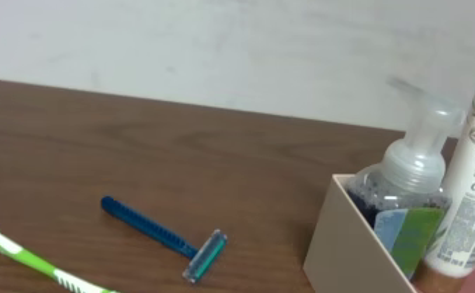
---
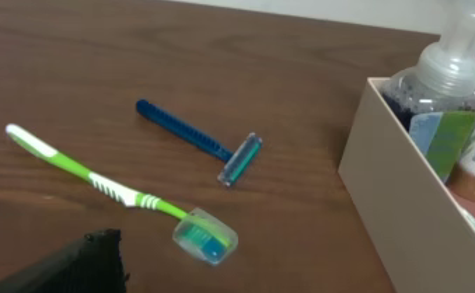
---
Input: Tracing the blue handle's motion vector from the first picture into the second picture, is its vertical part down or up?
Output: Up
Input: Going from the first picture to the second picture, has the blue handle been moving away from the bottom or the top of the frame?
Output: The bottom
